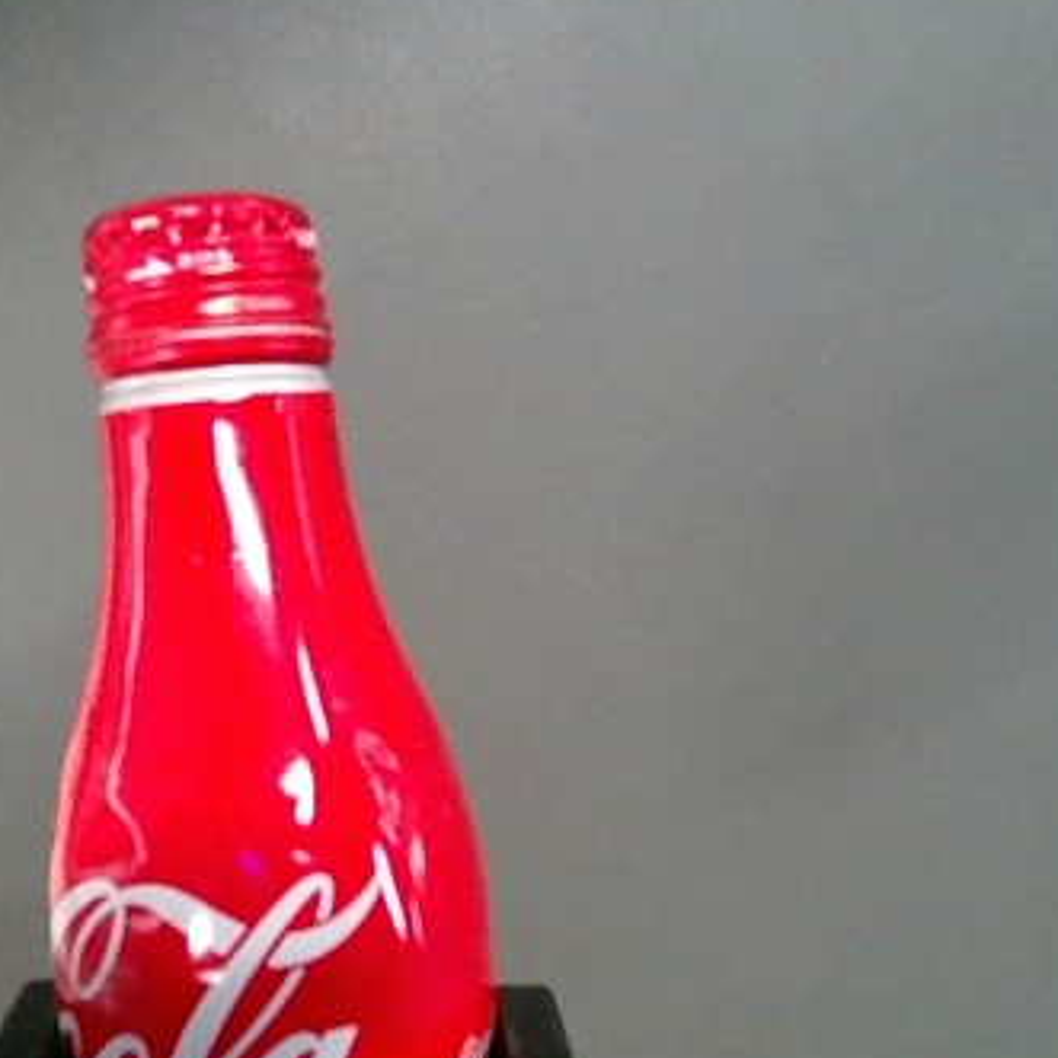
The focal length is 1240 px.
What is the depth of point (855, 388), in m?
0.427
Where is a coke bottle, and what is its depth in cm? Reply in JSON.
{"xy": [266, 883], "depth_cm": 12.4}
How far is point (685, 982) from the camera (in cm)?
46.6
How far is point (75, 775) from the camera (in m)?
0.137
